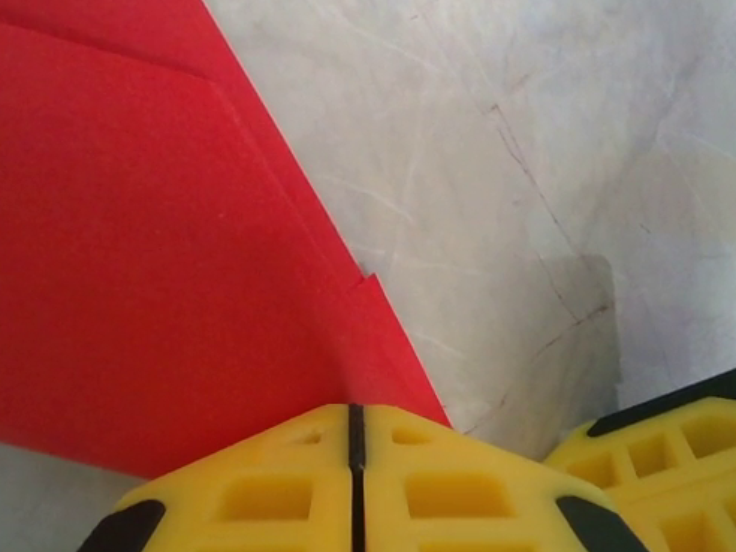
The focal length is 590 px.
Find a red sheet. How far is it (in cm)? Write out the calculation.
Pixel: (109, 290)
Opposite edges: (92, 463), (198, 78)
Span in the image = √((198 − 92)² + (463 − 78)²) = 399 px
Physical span ≈ 5.0 cm
Depth = focal length × physical span / span in the image = 590 × 5.0 / 399 = 7.4 cm
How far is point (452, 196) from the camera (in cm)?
10.5
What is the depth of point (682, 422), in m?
0.12
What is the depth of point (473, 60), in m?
0.10
